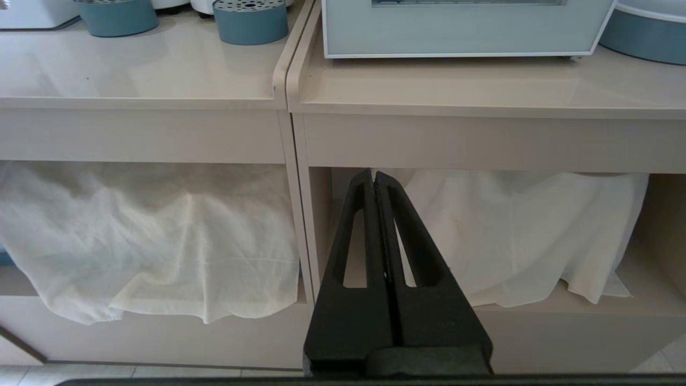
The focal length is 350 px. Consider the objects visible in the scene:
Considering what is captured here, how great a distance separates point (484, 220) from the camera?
0.68 meters

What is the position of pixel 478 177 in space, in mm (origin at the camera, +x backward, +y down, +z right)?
(-631, -33, 244)

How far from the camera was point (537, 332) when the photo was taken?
805 mm

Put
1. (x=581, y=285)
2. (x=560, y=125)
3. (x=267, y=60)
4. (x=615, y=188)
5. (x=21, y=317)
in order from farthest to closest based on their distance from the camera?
1. (x=21, y=317)
2. (x=581, y=285)
3. (x=615, y=188)
4. (x=267, y=60)
5. (x=560, y=125)

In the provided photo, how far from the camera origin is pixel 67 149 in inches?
19.45

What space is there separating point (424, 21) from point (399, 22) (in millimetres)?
33

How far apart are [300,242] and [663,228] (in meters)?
0.86

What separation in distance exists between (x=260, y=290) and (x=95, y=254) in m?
0.38

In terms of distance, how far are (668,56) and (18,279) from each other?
1.33m

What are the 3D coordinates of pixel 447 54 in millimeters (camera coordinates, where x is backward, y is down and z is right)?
(-487, -195, 146)

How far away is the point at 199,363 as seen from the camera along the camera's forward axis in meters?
1.01

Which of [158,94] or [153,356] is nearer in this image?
[158,94]

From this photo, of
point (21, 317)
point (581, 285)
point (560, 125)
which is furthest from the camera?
point (21, 317)

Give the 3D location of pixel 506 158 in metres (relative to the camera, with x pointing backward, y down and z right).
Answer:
(-0.472, -0.050, 0.221)

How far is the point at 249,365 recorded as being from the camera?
1.00m

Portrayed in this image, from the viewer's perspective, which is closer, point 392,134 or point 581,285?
point 392,134

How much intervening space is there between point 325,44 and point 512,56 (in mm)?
284

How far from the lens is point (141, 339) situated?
91.2 cm

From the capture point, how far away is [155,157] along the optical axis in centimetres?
49.7

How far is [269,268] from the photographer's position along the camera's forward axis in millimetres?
768

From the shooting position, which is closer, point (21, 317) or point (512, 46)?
point (512, 46)

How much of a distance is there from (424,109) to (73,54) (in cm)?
54.2

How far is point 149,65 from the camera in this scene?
508 mm
